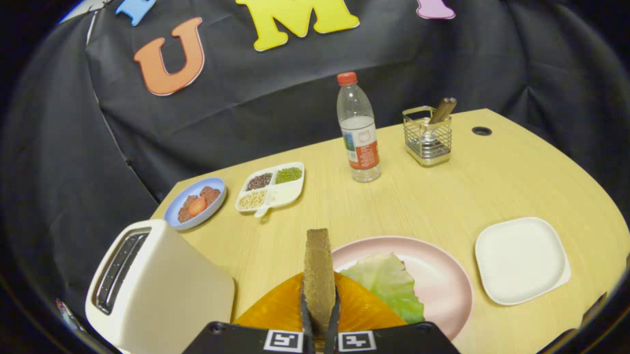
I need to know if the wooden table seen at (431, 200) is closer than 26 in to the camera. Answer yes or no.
yes
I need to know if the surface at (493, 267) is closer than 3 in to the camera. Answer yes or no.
no
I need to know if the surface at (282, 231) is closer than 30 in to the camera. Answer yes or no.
yes
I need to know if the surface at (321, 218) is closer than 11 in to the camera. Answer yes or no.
no
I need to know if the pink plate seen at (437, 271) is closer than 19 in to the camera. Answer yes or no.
yes
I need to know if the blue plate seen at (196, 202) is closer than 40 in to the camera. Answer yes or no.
yes
